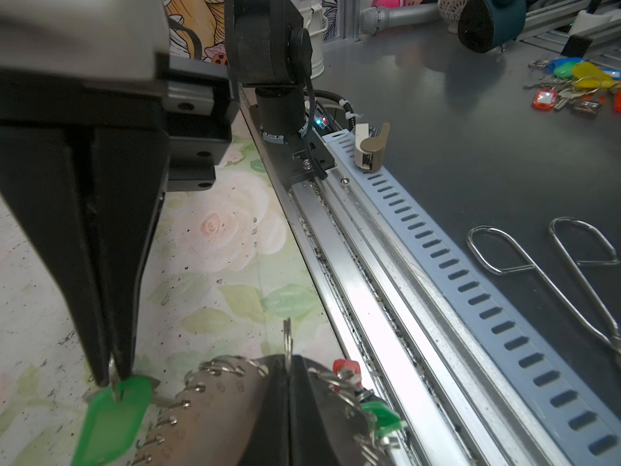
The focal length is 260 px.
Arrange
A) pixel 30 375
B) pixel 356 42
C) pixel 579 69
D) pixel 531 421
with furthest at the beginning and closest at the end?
pixel 356 42
pixel 579 69
pixel 30 375
pixel 531 421

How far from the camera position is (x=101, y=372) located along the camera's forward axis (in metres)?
0.08

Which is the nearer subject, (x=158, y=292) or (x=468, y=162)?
(x=158, y=292)

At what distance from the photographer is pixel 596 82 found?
1.173 ft

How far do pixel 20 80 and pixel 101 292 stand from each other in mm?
58

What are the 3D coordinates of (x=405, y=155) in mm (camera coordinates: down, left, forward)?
(-90, -115, 330)

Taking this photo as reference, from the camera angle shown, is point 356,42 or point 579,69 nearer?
point 579,69

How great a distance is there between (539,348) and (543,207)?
0.13 meters

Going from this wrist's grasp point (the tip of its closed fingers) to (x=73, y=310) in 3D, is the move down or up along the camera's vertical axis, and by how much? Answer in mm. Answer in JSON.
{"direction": "up", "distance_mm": 25}

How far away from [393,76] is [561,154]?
0.27m

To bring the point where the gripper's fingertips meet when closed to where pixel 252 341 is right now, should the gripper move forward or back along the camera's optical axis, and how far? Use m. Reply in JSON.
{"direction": "forward", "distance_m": 0.112}

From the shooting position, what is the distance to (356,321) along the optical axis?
0.709ft

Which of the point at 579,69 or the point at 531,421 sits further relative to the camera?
the point at 579,69

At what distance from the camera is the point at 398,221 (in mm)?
269

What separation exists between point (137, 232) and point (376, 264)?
0.20m

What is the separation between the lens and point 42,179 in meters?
0.07

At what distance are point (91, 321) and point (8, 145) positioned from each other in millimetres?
51

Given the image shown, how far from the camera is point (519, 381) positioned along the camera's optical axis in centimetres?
18.4

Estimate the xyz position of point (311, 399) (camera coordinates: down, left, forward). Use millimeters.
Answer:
(43, 0, 75)

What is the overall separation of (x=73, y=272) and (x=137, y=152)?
39mm

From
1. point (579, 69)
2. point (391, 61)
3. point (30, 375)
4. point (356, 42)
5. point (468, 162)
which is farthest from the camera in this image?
point (356, 42)

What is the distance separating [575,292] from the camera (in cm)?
21.4

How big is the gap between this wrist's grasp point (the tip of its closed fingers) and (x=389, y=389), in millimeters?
122

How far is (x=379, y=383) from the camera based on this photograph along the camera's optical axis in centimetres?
19.2

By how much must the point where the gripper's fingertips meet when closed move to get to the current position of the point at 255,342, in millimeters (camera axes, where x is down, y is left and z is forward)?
(33, 36, 112)

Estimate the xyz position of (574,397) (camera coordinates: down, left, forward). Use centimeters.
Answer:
(9.4, -16.0, 17.7)

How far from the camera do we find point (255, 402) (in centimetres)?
9.7
